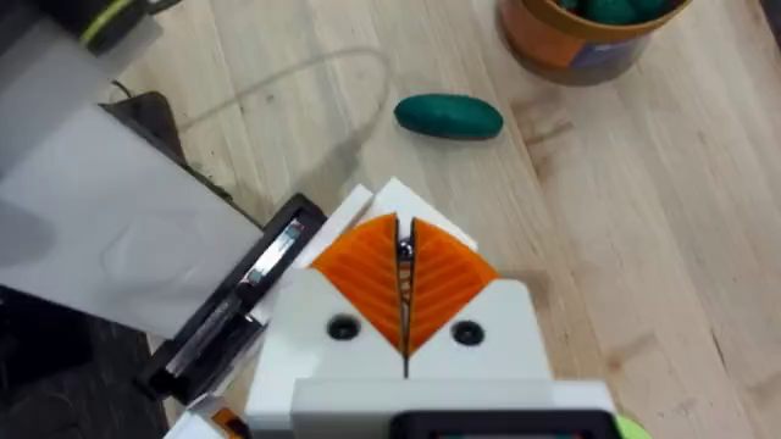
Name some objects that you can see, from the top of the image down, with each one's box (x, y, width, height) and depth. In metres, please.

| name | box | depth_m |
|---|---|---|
| orange plastic container | [499, 0, 192, 73] | 0.343 |
| dark green oval object | [394, 94, 109, 46] | 0.372 |

